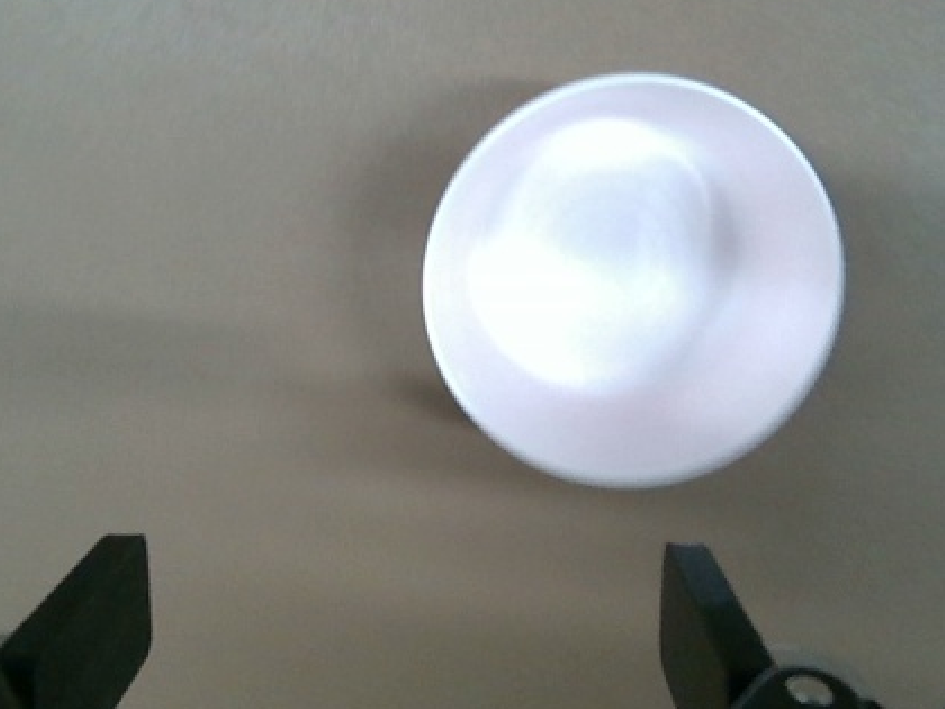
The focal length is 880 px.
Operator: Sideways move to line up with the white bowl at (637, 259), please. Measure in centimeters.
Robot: Probably 6.9 cm right.
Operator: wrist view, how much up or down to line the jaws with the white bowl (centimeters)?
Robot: Should be 5.2 cm up.
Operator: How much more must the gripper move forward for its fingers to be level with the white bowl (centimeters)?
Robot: The white bowl: 13.3 cm.
